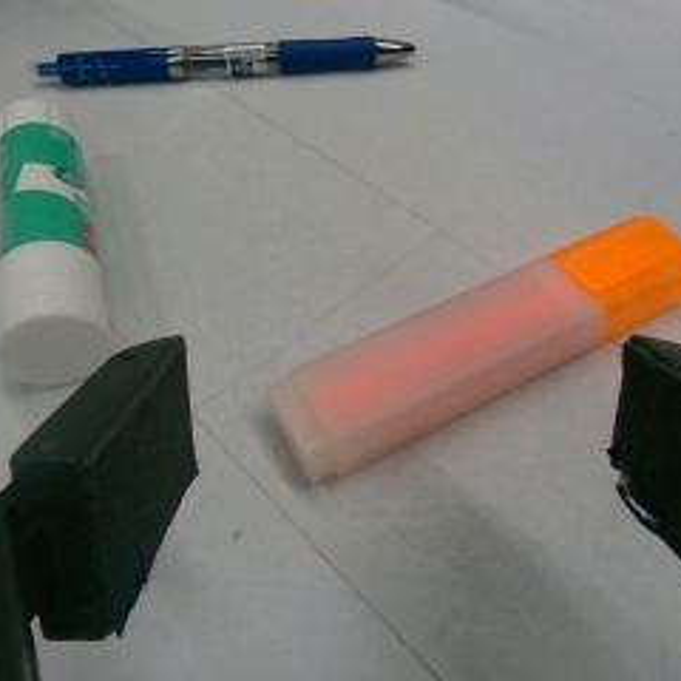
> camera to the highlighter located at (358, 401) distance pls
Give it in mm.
136
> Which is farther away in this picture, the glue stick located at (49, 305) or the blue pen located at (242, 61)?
blue pen
